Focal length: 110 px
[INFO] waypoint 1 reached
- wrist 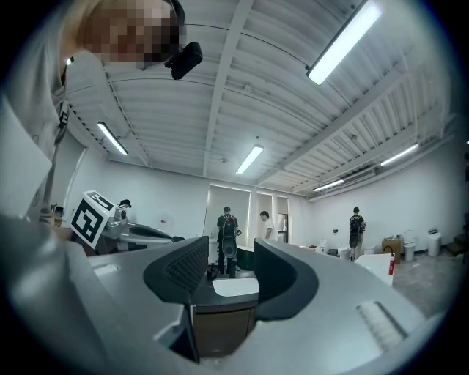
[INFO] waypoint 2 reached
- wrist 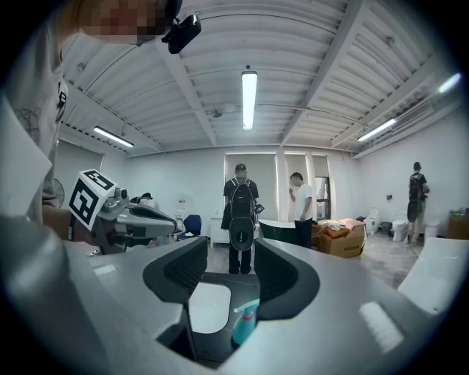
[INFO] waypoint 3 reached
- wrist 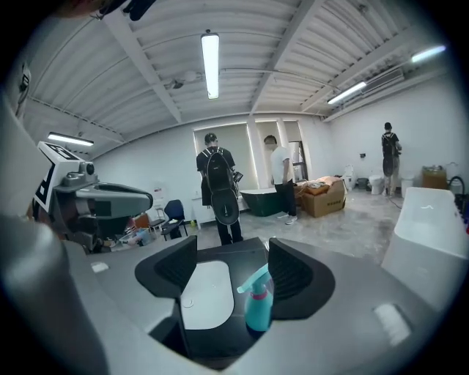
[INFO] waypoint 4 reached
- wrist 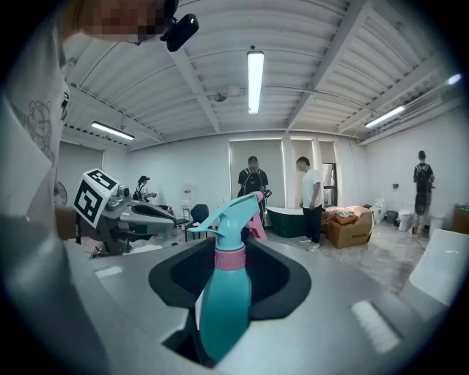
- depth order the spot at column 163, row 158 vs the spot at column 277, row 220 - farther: the spot at column 163, row 158
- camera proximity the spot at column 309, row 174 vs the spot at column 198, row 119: the spot at column 309, row 174
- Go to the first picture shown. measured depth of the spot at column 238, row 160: 2.83 meters
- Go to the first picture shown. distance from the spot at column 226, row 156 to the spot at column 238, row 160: 0.34 meters
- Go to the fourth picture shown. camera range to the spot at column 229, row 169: 2.95 meters
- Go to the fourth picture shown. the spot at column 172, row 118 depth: 2.20 meters
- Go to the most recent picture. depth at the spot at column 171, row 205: 3.04 meters
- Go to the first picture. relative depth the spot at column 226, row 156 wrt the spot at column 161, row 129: 0.83 meters
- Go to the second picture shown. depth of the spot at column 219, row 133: 2.72 meters
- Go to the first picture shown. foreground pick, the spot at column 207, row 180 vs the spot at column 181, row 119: the spot at column 181, row 119
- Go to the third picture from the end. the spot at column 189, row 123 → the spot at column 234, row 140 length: 1.23 meters
